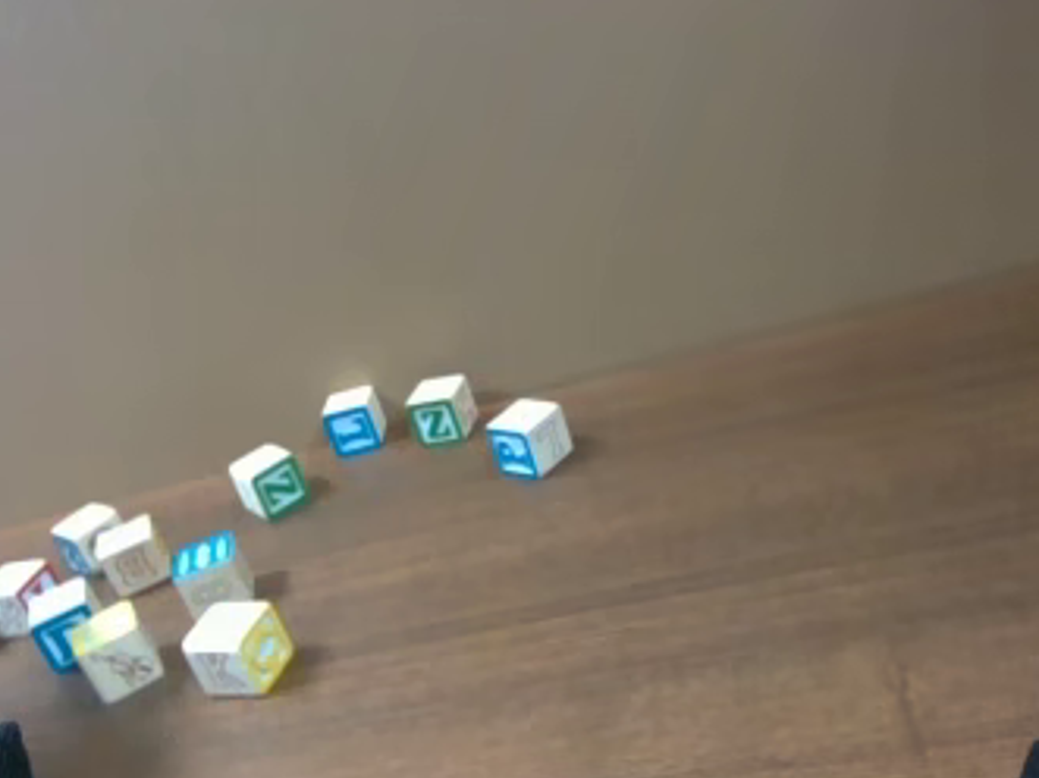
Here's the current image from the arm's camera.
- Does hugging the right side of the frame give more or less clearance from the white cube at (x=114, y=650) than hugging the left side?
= more
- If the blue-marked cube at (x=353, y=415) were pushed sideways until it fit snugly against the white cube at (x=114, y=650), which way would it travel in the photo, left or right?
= left
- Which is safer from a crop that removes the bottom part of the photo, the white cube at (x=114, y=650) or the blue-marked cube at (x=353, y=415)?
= the blue-marked cube
